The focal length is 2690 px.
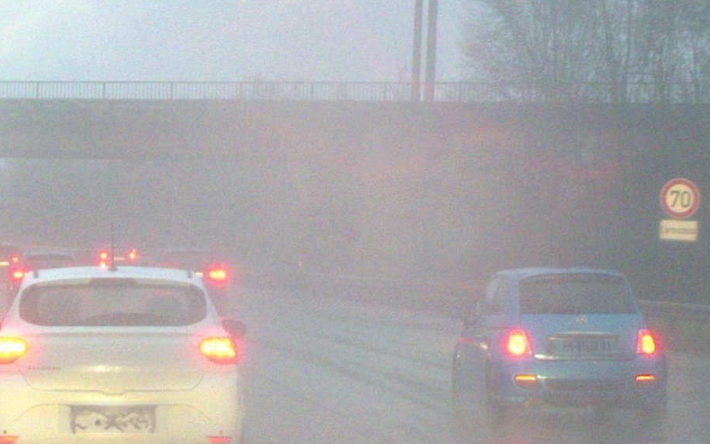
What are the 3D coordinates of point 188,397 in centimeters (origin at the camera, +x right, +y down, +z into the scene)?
(-101, 105, 1625)

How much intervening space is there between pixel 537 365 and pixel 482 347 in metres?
0.51

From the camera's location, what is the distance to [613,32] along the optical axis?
50.7 meters

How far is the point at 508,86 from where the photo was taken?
51.0m

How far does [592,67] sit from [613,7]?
1175mm

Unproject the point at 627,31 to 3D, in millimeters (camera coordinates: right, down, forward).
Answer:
(5075, -3514, 50726)

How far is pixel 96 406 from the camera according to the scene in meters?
16.2

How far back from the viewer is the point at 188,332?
1632cm

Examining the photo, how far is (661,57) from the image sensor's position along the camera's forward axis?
50729 mm

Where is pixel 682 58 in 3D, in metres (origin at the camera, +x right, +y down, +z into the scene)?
(6.08, -3.01, 50.73)

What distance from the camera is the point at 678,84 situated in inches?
1997

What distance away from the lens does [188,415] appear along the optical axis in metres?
16.3

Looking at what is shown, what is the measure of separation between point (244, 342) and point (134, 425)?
0.85 meters

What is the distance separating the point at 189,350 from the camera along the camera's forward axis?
53.4ft

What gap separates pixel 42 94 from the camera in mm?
50266
